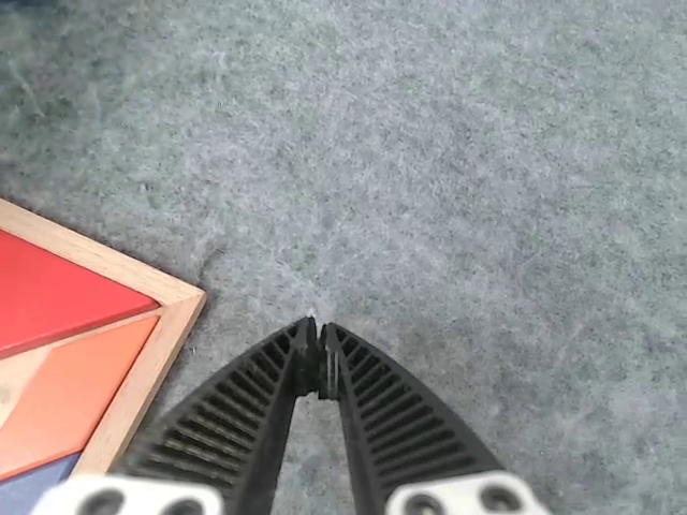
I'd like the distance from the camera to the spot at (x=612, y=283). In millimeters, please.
216

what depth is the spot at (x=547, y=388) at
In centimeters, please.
19.5

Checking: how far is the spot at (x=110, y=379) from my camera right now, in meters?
0.165

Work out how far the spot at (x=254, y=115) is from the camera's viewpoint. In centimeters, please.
21.3

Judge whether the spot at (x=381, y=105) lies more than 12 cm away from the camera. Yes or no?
yes

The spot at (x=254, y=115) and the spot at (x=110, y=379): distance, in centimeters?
12.1

